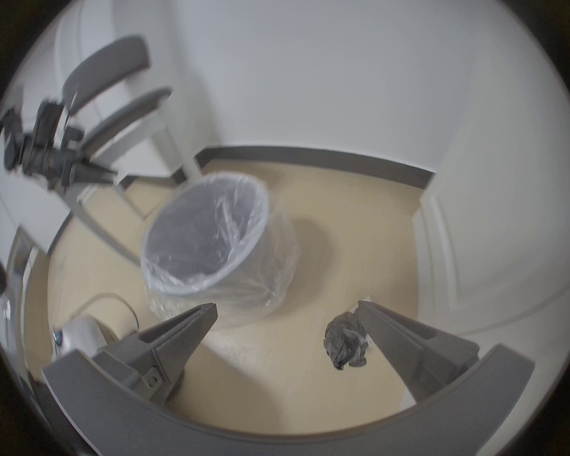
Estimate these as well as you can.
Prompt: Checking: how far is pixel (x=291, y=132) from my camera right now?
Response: 59.8 cm.

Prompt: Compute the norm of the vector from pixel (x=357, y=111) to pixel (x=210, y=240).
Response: 62.5 cm.

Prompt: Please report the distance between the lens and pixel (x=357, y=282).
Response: 36.5 cm.

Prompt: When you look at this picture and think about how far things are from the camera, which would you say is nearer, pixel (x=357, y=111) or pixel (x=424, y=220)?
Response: Pixel (x=424, y=220).

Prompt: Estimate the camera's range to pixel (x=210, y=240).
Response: 32.3 cm.

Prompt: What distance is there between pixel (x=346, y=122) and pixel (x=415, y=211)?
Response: 40.7 cm.

